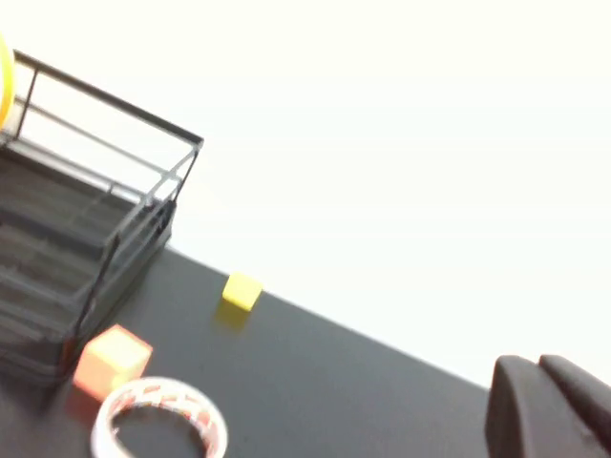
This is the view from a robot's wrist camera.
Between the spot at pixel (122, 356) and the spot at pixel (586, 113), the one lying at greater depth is the spot at pixel (586, 113).
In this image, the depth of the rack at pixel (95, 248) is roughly three hundred eighty-one millimetres.
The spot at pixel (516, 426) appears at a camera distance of ninety-nine millimetres.
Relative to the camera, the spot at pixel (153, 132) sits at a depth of six hundred seventy-six millimetres.
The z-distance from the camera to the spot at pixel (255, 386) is five hundred thirty-eight millimetres.
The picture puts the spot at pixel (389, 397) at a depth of six hundred twenty-one millimetres.
